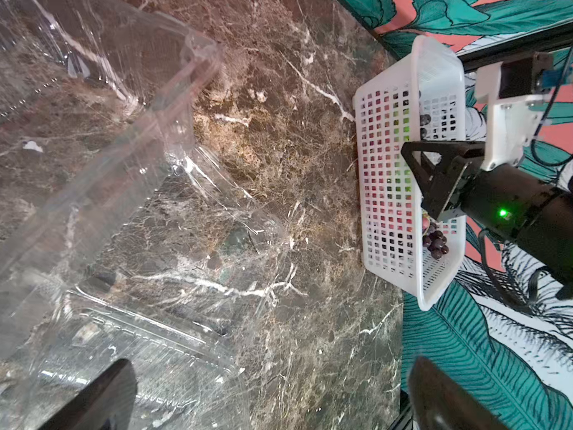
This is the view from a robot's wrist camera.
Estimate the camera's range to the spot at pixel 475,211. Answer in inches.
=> Somewhere near 11.1 inches.
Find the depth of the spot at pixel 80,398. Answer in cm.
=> The camera is 7.2 centimetres from the spot at pixel 80,398.
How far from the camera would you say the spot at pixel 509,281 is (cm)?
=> The camera is 58.6 centimetres from the spot at pixel 509,281.
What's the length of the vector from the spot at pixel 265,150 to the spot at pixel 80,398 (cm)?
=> Just about 26.7 centimetres.
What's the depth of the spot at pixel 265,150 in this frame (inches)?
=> Depth: 12.3 inches.
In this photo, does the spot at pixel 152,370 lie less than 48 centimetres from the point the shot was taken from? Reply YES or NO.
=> YES
